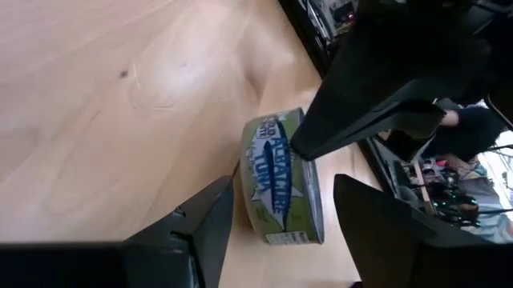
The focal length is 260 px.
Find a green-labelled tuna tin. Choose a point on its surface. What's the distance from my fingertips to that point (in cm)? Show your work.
Where the fingertips would meet: pixel (281, 187), depth ~ 10.9 cm
Green-labelled tuna tin: pixel (280, 181), depth ~ 12.5 cm
Forward = object depth - fingertip depth = 12.5 - 10.9 = 1.6 cm
Right of the fingertips ~ 0.1 cm
Down from the fingertips ~ 0.0 cm
Total distance = sqrt(forward**2 + right**2 + down**2) = sqrt(1.6**2 + 0.1**2 + 0.0**2) = 1.6 cm
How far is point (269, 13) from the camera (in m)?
0.283
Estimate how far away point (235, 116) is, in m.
0.179
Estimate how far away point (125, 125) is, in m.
0.109
